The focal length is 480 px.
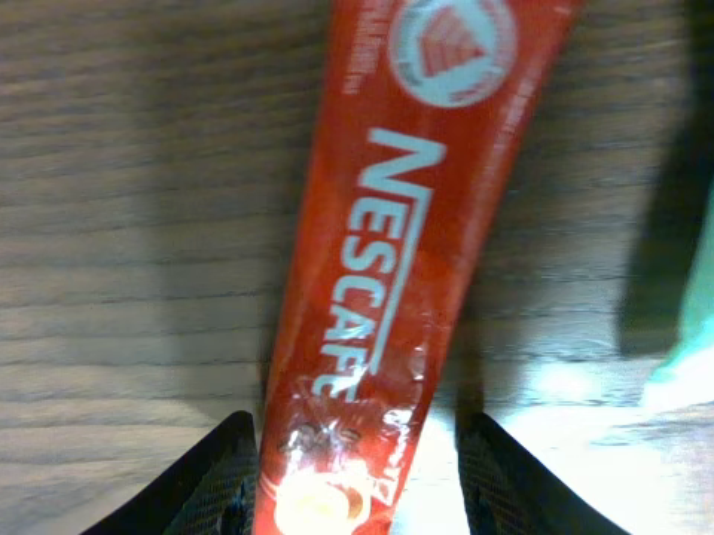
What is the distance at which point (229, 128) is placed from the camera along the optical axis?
7.9cm

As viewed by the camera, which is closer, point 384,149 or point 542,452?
point 384,149

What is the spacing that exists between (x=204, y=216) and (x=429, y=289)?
41 mm

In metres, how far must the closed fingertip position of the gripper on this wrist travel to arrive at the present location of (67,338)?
0.06

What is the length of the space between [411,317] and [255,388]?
0.04 meters

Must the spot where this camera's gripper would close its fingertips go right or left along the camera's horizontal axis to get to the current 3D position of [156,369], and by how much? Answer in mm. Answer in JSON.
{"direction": "left", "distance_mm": 39}

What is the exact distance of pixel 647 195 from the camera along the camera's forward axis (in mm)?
76

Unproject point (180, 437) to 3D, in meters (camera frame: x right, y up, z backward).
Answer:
(-0.038, -0.037, -0.104)

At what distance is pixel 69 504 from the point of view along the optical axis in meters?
0.12

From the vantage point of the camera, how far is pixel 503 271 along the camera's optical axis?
0.271ft

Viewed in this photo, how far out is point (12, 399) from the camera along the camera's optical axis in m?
0.10

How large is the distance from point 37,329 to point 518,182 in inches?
3.81

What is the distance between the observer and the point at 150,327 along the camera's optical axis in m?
0.09

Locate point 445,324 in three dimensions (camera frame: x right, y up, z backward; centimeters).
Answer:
(1.4, -0.9, -7.9)

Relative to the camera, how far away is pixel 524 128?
0.07 metres

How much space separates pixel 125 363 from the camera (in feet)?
0.32

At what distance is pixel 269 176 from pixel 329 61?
2.1 cm

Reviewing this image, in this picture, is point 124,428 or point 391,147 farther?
point 124,428

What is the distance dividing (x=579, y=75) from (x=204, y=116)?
0.192 ft

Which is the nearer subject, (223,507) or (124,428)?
(223,507)

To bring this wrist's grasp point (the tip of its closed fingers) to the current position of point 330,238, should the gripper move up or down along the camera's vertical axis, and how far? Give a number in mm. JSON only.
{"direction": "up", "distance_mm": 38}

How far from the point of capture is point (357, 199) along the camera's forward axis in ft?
0.24

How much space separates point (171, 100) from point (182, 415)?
0.06 meters

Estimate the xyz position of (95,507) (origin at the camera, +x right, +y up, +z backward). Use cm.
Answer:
(-6.3, -5.8, -11.5)

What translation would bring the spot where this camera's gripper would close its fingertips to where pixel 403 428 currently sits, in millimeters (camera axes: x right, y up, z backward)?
(9, 6, 11)
